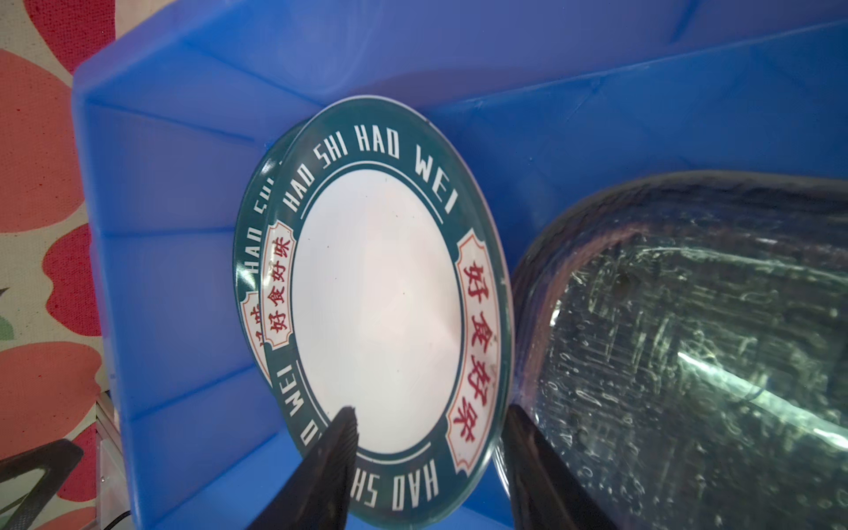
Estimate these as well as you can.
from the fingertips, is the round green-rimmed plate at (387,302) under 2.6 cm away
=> No
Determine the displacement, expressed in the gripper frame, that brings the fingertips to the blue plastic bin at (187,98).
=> 11.7 cm to the left; 8.6 cm up; 10.2 cm forward
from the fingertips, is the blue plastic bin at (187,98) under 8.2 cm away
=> No
